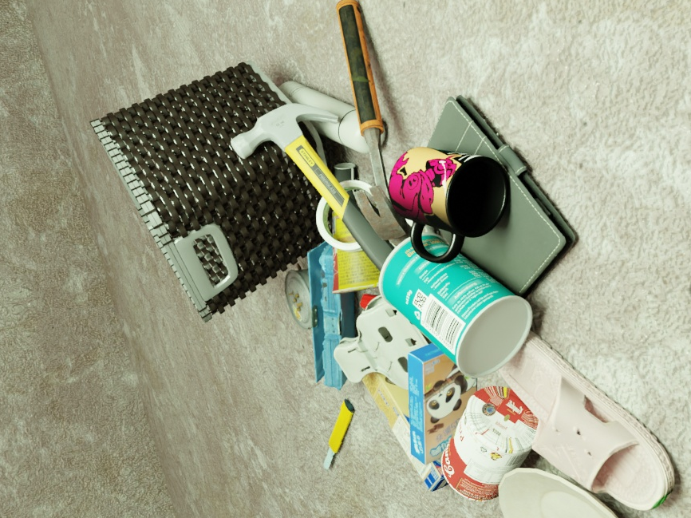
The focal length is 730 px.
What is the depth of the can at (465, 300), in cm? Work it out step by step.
Edge pixels: (386, 258), (517, 352)
Physical size parallel to the image plane ≈ 17.7 cm
Size in pixels = √((517 − 386)² + (352 − 258)²) = 161 px
Distance = focal length × physical size ÷ size in pixels = 730 × 17.7 ÷ 161 = 80.3 cm
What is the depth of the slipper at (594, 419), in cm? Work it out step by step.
Edge pixels: (502, 366), (663, 501)
Physical size parallel to the image plane ≈ 21.8 cm
Size in pixels = √((663 − 502)² + (501 − 366)²) = 210 px
Distance = focal length × physical size ÷ size in pixels = 730 × 21.8 ÷ 210 = 75.8 cm
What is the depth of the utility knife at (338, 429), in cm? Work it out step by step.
Edge pixels: (350, 401), (325, 469)
Physical size parallel to the image plane ≈ 12.8 cm
Size in pixels = √((350 − 325)² + (469 − 401)²) = 72 px
Distance = focal length × physical size ÷ size in pixels = 730 × 12.8 ÷ 72 = 129.8 cm
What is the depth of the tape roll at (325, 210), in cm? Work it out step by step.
Edge pixels: (347, 180), (347, 251)
Physical size parallel to the image plane ≈ 9.3 cm
Size in pixels = 251 − 180 = 71 px
Distance = focal length × physical size ÷ size in pixels = 730 × 9.3 ÷ 71 = 95.6 cm
